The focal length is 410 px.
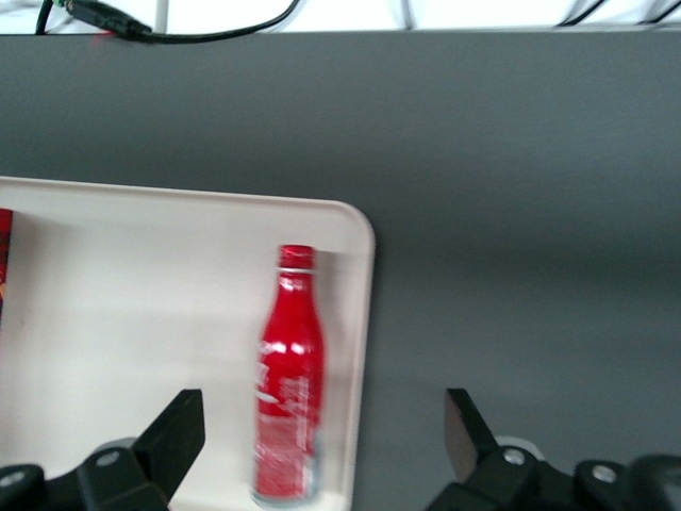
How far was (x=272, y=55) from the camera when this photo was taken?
1.225 ft

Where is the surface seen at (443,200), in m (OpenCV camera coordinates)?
(0.083, -0.047, 0.348)

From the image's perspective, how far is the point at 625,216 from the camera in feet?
1.09

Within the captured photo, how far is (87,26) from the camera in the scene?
395 mm

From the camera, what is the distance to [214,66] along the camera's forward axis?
14.88 inches

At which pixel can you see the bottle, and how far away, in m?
[289, 373], 0.309 m

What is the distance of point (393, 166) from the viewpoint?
1.162ft

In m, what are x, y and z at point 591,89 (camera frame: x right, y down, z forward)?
(0.207, -0.140, 0.343)

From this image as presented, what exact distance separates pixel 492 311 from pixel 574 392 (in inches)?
3.49

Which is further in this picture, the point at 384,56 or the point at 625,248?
the point at 384,56

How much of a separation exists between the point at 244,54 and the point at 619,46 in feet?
1.07

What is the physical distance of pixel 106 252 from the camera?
369mm

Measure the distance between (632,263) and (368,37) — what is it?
0.965 feet

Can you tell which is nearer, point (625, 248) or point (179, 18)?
point (625, 248)

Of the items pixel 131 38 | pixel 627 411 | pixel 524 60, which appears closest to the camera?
pixel 627 411

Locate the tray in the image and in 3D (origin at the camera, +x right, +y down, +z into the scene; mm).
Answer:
(128, 299), at (-194, 39, 364)

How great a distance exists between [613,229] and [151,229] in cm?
39.4

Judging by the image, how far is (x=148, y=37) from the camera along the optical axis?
383 millimetres

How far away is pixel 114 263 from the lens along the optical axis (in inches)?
14.48
